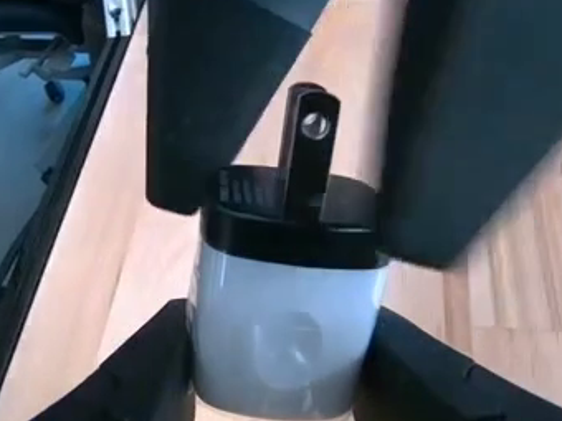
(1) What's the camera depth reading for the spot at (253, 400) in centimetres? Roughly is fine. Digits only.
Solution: 8
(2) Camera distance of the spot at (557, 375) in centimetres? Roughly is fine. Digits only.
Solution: 22
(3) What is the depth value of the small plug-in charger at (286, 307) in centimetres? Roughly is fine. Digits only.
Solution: 8
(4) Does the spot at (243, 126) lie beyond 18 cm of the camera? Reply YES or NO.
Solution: NO
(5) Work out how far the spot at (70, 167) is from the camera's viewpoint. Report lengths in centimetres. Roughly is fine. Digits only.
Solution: 34
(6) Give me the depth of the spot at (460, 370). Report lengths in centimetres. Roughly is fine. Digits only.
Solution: 8
